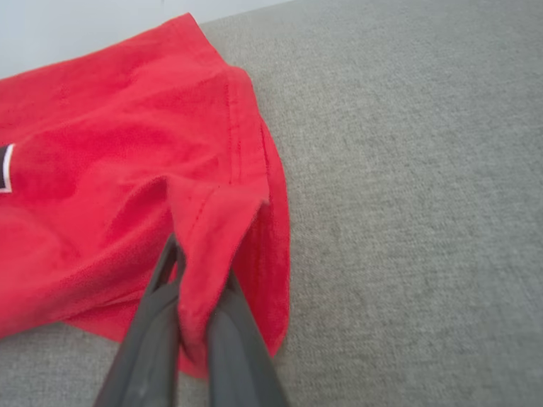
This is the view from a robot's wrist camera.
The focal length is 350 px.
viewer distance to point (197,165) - 156 millimeters
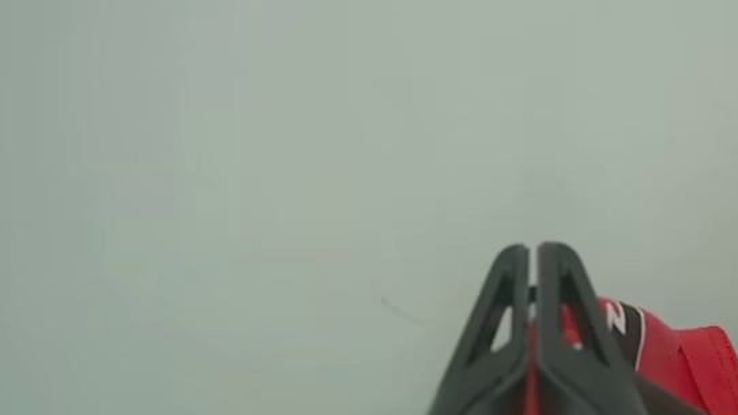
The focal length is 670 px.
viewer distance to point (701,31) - 335 millimeters
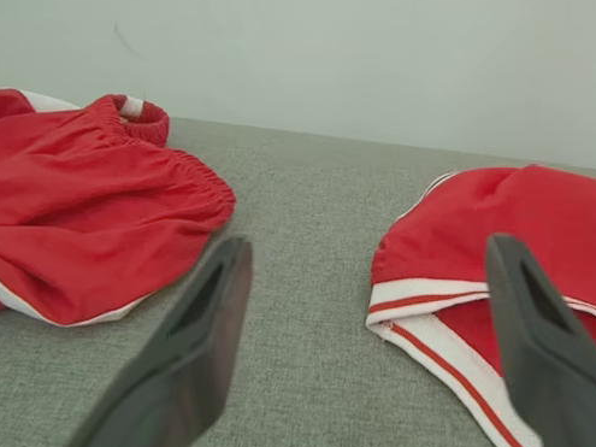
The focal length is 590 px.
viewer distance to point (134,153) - 308 millimeters
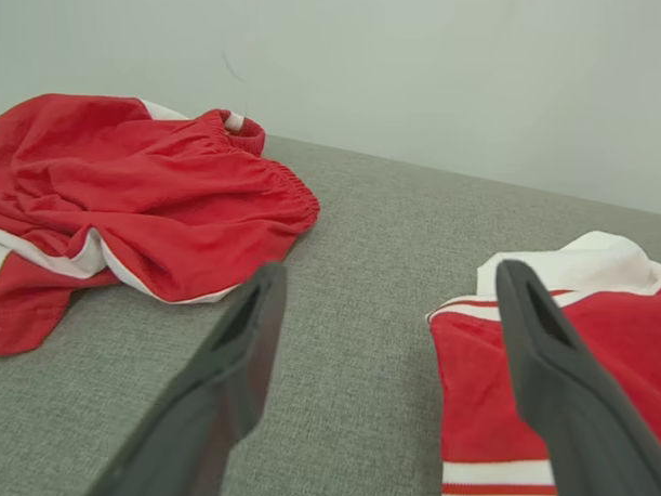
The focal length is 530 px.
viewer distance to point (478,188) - 413 millimeters
